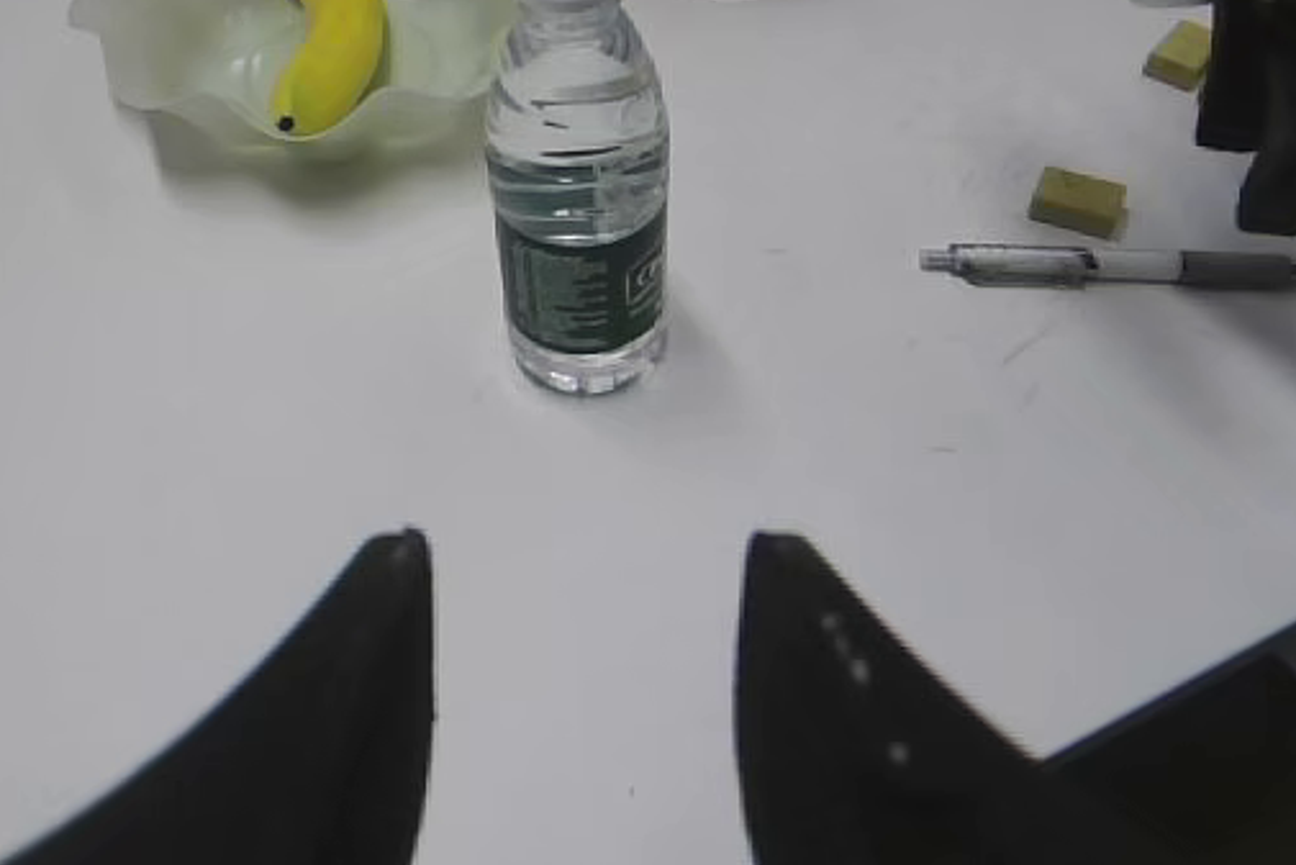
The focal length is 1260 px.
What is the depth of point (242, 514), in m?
0.425
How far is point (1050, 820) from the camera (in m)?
0.073
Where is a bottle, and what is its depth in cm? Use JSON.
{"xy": [578, 111], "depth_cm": 36.8}
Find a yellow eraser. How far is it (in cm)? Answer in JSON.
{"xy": [1176, 62], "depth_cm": 54.7}
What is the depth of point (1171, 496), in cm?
41.2
